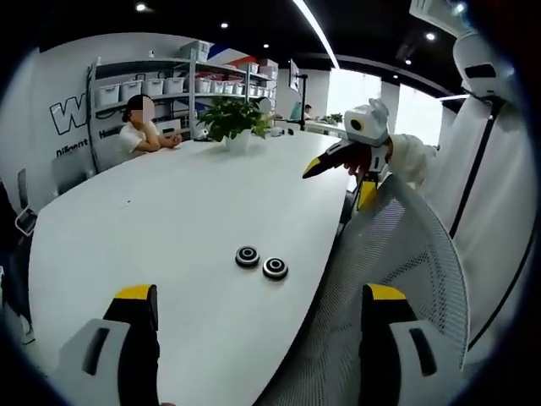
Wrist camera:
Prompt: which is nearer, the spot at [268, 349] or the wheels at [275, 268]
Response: The spot at [268, 349]

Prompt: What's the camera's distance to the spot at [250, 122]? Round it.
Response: 0.86 metres

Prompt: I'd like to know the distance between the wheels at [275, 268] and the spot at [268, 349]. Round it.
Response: 0.14 metres

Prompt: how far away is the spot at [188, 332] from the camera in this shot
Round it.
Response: 0.19 metres

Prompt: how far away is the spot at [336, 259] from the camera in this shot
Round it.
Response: 0.34 metres

